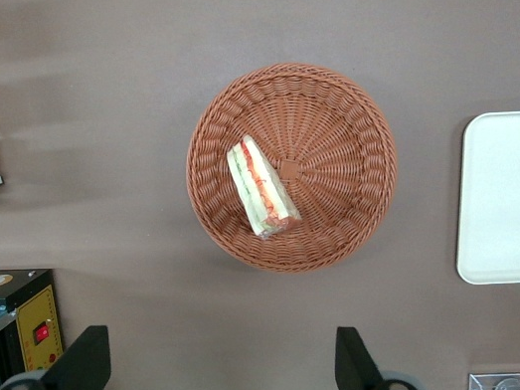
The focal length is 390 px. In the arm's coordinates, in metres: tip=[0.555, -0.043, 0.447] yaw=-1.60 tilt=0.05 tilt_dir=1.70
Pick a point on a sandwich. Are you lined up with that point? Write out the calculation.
Sandwich: pixel (272, 213)
Spot straight below the gripper: (256, 204)
Error right in the image ≈ 0.021 m
Error up in the image ≈ -0.009 m
Image right, in the arm's axes = (cos(yaw), sin(yaw)) = (cos(-1.60), sin(-1.60)) = (-0.029, -1.000)
Image up, in the arm's axes = (-sin(yaw), cos(yaw)) = (1.000, -0.029)
Move = error right · image right + error up · image up = 0.021 · (-0.029, -1.000) + (-0.009) · (1.000, -0.029) = (-0.010, -0.021) m
Goal = tip + move = (0.555, -0.043) + (-0.010, -0.021) = (0.545, -0.064) m
Length of the move = √((-0.010)² + (-0.021)²) = 0.023 m
Lined up (within 0.02 m)? 0.023 ≥ 0.02, so no
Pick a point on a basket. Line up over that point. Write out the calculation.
Basket: pixel (321, 129)
Spot straight below the gripper: (256, 204)
Error right in the image ≈ 0.093 m
Error up in the image ≈ 0.095 m
Image right, in the arm's axes = (cos(yaw), sin(yaw)) = (cos(-1.60), sin(-1.60)) = (-0.029, -1.000)
Image up, in the arm's axes = (-sin(yaw), cos(yaw)) = (1.000, -0.029)
Move = error right · image right + error up · image up = 0.093 · (-0.029, -1.000) + 0.095 · (1.000, -0.029) = (0.092, -0.096) m
Goal = tip + move = (0.555, -0.043) + (0.092, -0.096) = (0.647, -0.139) m
Length of the move = √(0.092² + (-0.096)²) = 0.133 m
Lined up before moving (within 0.02 m)? 0.133 ≥ 0.02, so no
